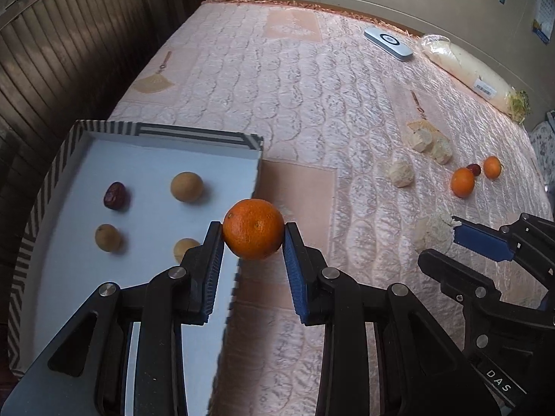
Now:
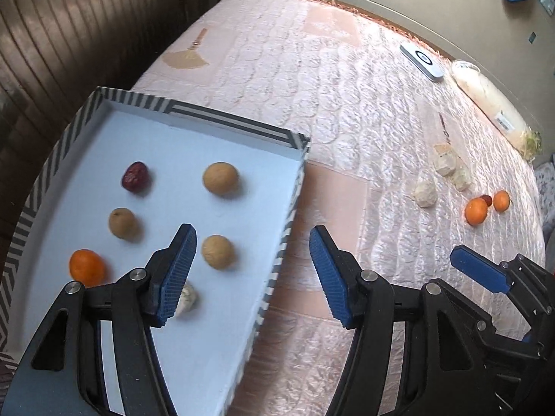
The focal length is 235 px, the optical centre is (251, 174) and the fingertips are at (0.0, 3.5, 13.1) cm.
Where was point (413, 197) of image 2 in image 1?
[388, 178]
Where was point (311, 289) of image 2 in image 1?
[285, 283]
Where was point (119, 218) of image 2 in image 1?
[102, 233]
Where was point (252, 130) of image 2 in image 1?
[211, 139]
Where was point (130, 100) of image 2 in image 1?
[105, 128]
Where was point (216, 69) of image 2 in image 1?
[181, 88]
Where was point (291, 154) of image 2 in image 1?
[249, 155]
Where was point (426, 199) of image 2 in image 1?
[401, 178]
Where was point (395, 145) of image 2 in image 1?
[363, 130]
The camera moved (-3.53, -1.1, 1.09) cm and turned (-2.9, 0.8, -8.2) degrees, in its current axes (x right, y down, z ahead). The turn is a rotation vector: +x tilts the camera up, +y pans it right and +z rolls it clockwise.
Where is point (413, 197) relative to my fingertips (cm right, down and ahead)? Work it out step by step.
Same point in image 1: (388, 178)
Lens distortion: too large to triangulate
Depth ≈ 20.7 cm
Right of the camera ≈ 17.4 cm
Down from the camera ≈ 2.4 cm
From the fingertips = (right, down, depth) - fingertips = (17.4, 2.4, 20.7) - (0.0, 3.5, 13.1) = (17.4, -1.1, 7.6) cm
Is that point where the fingertips would close? no
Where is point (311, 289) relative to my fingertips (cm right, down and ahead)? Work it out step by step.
Same point in image 1: (285, 283)
Lens distortion: too large to triangulate
Depth ≈ 16.5 cm
Right of the camera ≈ 4.7 cm
Down from the camera ≈ 9.1 cm
From the fingertips = (right, down, depth) - fingertips = (4.7, 9.1, 16.5) - (0.0, 3.5, 13.1) = (4.7, 5.6, 3.4) cm
Is that point where the fingertips would close? no
